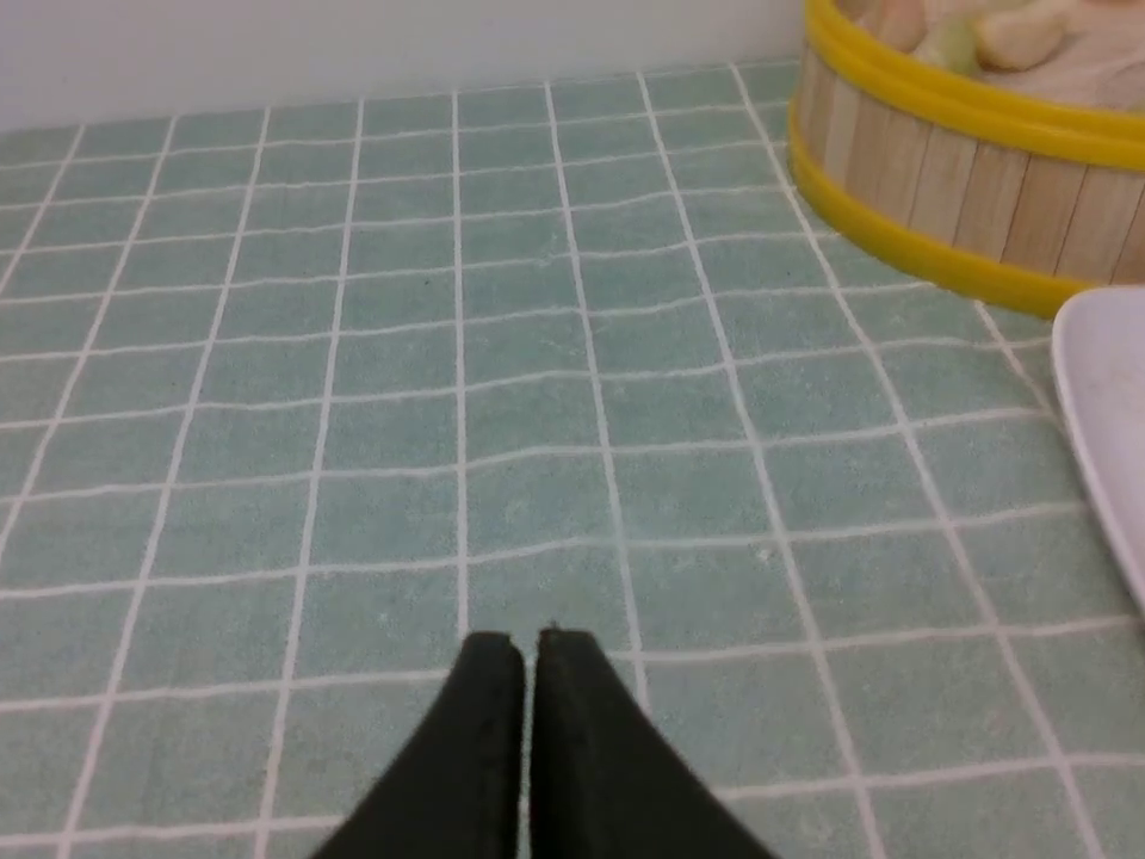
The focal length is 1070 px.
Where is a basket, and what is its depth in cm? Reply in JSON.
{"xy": [1027, 198], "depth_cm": 35.7}
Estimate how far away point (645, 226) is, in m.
0.435
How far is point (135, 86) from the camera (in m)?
0.542
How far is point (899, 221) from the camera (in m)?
0.396
